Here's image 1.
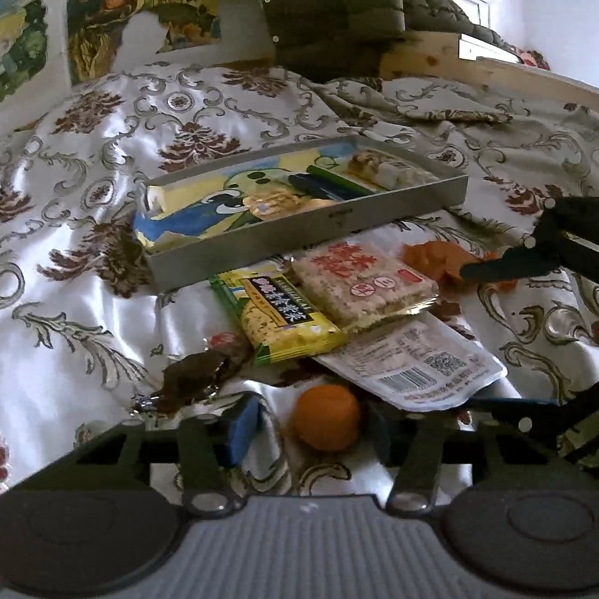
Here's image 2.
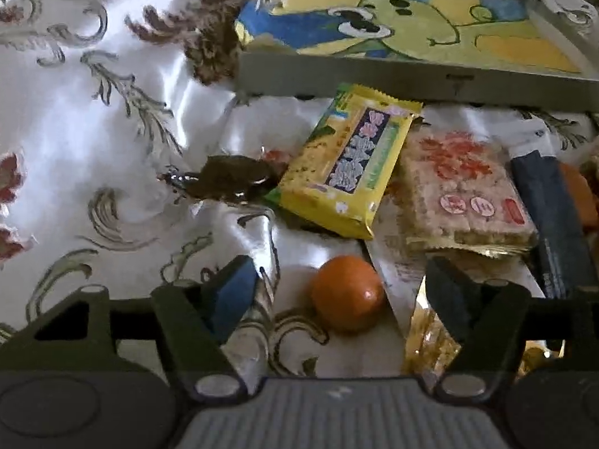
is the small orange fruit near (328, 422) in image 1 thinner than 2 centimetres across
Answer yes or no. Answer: no
